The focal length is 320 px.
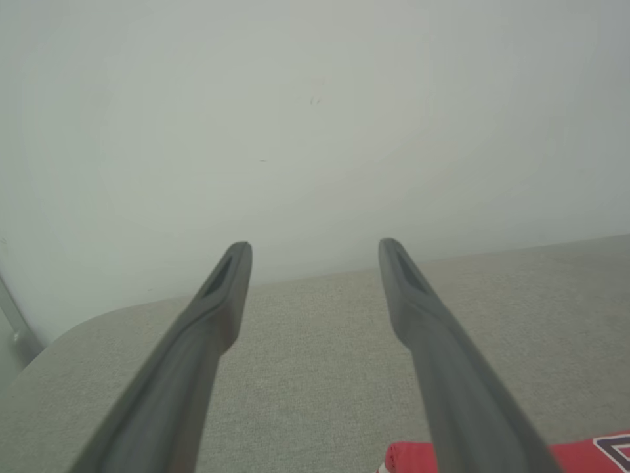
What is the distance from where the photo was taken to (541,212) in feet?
2.186

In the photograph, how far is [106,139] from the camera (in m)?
0.563

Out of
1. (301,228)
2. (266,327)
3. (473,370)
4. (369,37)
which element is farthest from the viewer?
(301,228)

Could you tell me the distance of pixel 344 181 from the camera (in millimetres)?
611

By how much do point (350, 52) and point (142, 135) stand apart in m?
0.385

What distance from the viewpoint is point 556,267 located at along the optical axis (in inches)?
16.68

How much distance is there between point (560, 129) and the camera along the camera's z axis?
1.949ft

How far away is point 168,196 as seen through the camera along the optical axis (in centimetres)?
61.0

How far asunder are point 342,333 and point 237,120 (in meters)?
0.404

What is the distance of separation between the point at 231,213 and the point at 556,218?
69.4 cm

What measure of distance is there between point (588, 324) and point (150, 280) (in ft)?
2.366

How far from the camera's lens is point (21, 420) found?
1.042ft

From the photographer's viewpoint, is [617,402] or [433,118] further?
[433,118]

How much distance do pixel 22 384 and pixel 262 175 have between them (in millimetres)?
434

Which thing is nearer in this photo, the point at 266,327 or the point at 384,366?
the point at 384,366

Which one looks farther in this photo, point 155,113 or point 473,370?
point 155,113

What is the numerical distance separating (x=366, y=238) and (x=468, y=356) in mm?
605

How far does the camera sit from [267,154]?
0.585 metres

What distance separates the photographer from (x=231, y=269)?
0.304 feet

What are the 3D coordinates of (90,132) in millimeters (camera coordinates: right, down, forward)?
(-386, -179, 558)

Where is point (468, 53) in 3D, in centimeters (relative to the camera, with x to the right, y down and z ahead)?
(26.7, -31.9, 53.3)

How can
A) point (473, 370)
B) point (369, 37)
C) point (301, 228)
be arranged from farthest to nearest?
1. point (301, 228)
2. point (369, 37)
3. point (473, 370)

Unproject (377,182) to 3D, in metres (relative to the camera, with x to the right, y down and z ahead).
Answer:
(0.121, -0.105, 0.616)
